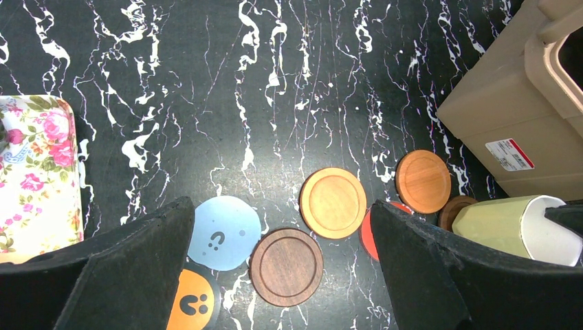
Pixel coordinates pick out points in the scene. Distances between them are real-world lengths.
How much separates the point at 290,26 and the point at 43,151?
326mm

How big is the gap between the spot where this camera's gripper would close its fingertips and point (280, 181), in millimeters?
219

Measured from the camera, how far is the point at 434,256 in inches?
3.37

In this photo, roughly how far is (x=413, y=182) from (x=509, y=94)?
0.151m

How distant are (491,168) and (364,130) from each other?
20.4cm

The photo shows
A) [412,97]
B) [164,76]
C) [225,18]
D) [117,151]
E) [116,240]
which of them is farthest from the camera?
[412,97]

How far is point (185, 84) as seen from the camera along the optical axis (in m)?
0.354

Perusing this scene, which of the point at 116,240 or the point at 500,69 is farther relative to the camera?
the point at 500,69

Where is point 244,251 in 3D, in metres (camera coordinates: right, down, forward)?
(-0.048, 0.096, 0.343)

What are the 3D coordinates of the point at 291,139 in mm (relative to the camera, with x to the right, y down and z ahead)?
(6, -37, 380)

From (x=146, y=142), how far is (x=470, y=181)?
455 mm

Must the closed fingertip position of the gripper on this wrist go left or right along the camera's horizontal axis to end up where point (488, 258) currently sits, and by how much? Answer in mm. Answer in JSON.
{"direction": "right", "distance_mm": 53}

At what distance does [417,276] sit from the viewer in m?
0.097

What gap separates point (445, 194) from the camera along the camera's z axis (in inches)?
16.67

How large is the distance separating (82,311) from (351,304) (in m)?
0.355

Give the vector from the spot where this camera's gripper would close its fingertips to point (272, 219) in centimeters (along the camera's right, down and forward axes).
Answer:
(-1.4, 4.5, 20.9)

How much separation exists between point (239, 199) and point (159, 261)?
9.55 inches

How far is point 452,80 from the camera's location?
1.535ft

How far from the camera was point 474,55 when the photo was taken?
490 millimetres

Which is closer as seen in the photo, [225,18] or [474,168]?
[225,18]

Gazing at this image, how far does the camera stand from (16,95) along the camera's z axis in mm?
304

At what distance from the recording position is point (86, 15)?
0.335m

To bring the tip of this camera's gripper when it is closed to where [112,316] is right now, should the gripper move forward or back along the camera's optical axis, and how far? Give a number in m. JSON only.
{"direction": "back", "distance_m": 0.069}

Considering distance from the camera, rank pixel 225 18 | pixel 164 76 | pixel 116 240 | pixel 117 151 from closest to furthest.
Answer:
pixel 116 240
pixel 117 151
pixel 164 76
pixel 225 18

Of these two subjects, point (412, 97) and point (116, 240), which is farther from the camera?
point (412, 97)

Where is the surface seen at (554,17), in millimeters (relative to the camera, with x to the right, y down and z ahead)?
(236, -132, 258)

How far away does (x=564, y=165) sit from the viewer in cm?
34.8
